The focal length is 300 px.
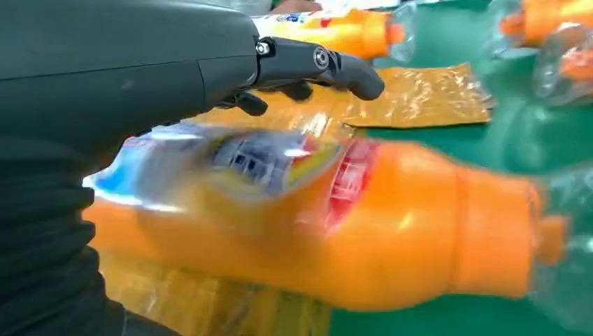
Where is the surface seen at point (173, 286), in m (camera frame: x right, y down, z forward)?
(-0.074, 0.068, 0.173)

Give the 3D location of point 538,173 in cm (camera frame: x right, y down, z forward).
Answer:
(15.6, 0.3, 19.5)

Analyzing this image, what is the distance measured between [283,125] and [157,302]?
0.639 ft

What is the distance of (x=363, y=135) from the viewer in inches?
10.68

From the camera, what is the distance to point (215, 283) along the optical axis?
6.67 inches

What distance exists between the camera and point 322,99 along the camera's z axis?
33.7cm

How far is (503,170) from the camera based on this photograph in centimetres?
20.5

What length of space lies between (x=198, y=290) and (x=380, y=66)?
335mm

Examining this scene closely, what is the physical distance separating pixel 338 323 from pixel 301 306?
0.067 ft

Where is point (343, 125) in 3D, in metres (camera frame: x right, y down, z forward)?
(0.041, -0.042, 0.287)

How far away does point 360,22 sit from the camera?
13.11 inches

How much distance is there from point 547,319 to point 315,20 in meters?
0.337

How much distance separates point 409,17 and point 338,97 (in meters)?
0.125

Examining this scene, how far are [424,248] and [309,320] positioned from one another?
0.237 ft

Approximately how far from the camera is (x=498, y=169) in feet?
0.679

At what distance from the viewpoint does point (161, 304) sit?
164 mm

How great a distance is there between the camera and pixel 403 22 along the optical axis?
1.101ft

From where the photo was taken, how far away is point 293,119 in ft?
1.030
